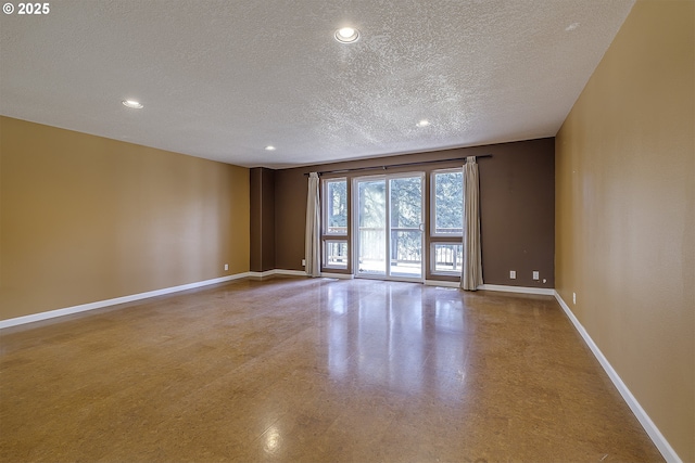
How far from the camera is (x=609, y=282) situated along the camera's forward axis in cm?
232

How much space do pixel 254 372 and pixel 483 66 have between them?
3.15m

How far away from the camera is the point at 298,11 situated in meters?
1.90

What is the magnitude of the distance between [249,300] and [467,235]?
380cm

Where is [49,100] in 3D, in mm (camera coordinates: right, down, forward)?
(-3049, -1344, 3158)

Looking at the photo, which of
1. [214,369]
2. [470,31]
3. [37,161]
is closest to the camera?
[470,31]

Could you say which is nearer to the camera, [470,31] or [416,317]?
[470,31]

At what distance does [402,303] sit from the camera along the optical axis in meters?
4.61

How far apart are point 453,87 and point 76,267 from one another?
525 centimetres

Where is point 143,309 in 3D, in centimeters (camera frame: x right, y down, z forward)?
(-289, 111, 438)

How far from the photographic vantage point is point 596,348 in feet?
8.70

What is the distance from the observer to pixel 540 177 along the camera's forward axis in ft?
16.1

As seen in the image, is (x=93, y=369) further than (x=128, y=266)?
No

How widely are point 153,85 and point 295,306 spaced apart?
3129 mm

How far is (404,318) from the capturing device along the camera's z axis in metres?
3.87

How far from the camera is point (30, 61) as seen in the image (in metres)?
2.41

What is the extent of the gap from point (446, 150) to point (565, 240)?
250 cm

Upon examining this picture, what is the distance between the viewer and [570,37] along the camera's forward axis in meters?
2.18

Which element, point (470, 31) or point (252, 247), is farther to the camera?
point (252, 247)

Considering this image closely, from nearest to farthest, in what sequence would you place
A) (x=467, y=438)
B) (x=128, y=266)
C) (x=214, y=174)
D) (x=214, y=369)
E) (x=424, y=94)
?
(x=467, y=438)
(x=214, y=369)
(x=424, y=94)
(x=128, y=266)
(x=214, y=174)

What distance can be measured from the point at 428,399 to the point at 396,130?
11.4 feet

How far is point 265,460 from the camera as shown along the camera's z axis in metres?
1.55

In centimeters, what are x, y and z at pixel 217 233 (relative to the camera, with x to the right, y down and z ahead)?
(-268, 4, 639)
